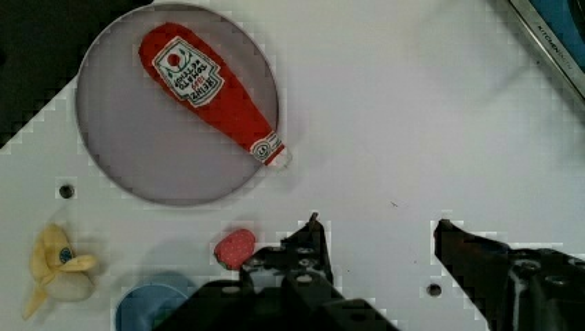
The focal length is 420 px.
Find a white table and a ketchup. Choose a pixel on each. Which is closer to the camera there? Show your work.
White table: at (414, 104), depth ~ 54.0 cm
Ketchup: at (207, 94), depth ~ 49.0 cm
Depths: 49.0 < 54.0
Answer: ketchup
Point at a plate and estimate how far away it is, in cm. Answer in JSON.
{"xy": [130, 151], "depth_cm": 52.5}
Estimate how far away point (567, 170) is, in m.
0.536
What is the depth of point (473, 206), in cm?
53.4
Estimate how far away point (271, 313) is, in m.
0.104
